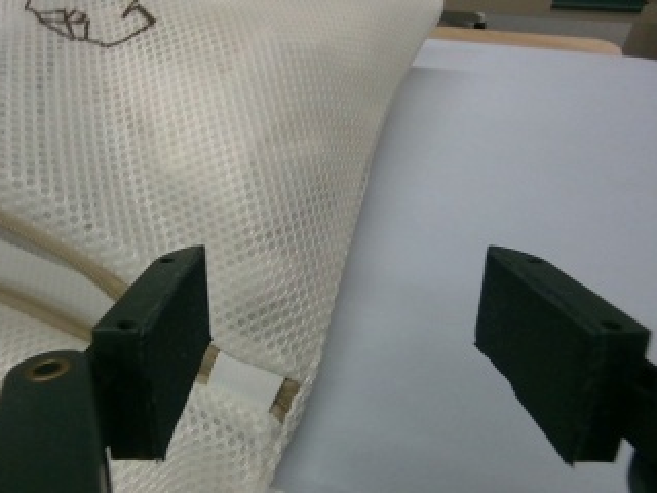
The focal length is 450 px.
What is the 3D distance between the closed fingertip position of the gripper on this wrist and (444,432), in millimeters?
68

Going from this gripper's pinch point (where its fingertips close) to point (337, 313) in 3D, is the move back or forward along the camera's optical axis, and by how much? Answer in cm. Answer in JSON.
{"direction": "forward", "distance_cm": 6.4}

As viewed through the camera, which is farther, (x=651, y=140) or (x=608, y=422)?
(x=651, y=140)

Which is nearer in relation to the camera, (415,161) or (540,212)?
(540,212)

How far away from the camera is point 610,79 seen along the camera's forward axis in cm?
31.3

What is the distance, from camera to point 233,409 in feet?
0.447

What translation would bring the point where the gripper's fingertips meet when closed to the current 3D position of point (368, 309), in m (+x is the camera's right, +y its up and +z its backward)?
(0.013, -0.018, -0.064)

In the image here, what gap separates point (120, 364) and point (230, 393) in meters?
0.079

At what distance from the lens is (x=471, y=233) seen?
8.12 inches

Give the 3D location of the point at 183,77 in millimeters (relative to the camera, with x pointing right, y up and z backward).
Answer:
(-63, 73, -189)

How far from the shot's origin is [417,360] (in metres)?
0.160

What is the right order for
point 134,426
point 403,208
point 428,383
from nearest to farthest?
point 134,426 → point 428,383 → point 403,208

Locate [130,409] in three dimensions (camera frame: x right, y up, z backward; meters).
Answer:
(-0.030, -0.024, -0.065)

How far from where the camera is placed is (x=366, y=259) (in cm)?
19.6

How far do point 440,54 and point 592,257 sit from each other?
0.221 m

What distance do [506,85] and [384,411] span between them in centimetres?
25.3

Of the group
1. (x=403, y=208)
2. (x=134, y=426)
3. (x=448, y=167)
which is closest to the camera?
(x=134, y=426)

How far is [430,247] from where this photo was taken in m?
0.200

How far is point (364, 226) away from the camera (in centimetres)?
21.1

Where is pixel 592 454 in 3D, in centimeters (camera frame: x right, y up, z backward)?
(4.1, -3.3, -7.2)

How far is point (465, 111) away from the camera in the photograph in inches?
11.23

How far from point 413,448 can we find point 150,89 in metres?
0.169

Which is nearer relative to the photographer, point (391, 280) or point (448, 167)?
point (391, 280)

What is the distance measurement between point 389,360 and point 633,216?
0.458ft

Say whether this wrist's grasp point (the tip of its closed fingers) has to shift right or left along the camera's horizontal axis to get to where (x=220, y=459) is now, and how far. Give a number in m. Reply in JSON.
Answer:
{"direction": "left", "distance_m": 0.036}

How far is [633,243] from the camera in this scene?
0.652ft

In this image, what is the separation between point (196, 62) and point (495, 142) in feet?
0.552
